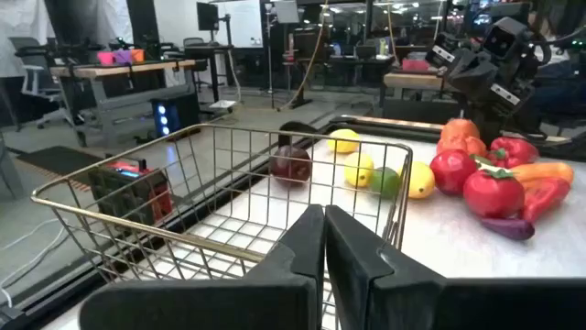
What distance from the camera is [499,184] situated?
14.80 inches

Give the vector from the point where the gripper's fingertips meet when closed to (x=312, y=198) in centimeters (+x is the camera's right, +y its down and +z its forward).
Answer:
(1.6, 2.9, 36.1)

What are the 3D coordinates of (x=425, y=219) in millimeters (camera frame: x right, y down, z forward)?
(180, 72, 411)

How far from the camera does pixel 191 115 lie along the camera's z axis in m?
3.580

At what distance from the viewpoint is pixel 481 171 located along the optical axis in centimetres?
40.4

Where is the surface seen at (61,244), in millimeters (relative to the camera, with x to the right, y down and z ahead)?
(-1366, 444, 1710)

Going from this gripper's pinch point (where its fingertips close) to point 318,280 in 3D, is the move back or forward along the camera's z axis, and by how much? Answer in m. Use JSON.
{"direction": "back", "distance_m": 0.050}

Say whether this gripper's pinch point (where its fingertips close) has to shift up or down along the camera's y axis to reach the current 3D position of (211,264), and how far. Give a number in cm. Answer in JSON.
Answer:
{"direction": "down", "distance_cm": 9.1}

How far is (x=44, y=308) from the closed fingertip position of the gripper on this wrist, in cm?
31.5

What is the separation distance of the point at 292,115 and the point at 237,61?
182.9 centimetres

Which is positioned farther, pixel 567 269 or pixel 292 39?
pixel 292 39

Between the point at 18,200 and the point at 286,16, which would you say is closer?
the point at 18,200

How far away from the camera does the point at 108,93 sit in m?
3.106

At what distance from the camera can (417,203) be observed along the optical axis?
1.484 feet

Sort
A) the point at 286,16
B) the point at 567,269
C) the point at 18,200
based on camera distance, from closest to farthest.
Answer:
the point at 567,269 → the point at 18,200 → the point at 286,16

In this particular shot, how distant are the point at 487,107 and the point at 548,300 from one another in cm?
62.8

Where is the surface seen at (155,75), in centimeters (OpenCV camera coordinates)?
(-166.2, -108.9, 347.8)

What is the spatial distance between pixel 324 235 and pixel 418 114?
199.7 cm

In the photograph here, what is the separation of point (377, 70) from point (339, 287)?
4.848 metres

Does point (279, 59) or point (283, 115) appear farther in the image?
point (279, 59)

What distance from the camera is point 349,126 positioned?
799mm

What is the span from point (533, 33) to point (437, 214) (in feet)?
1.080

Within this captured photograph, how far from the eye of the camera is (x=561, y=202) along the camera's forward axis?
17.37 inches

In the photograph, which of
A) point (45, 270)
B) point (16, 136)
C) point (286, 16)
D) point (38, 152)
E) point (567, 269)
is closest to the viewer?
point (567, 269)

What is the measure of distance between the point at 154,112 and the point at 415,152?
11.045ft

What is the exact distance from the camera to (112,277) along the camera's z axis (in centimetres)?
31.6

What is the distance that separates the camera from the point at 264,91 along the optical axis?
5.321m
